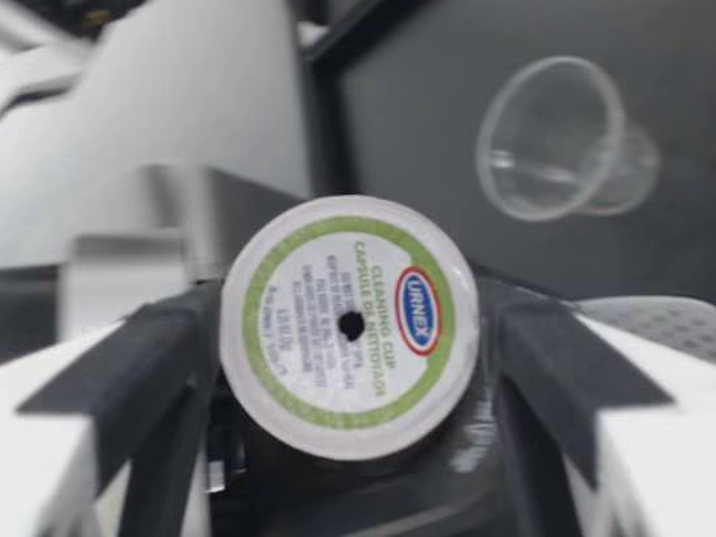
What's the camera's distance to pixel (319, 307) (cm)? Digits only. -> 13.0
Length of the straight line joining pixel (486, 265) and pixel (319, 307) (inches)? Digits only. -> 17.8
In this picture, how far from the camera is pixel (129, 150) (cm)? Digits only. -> 64.5
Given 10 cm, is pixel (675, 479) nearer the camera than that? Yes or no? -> yes
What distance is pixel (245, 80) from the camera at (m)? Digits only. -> 0.739
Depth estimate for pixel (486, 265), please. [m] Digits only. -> 0.573
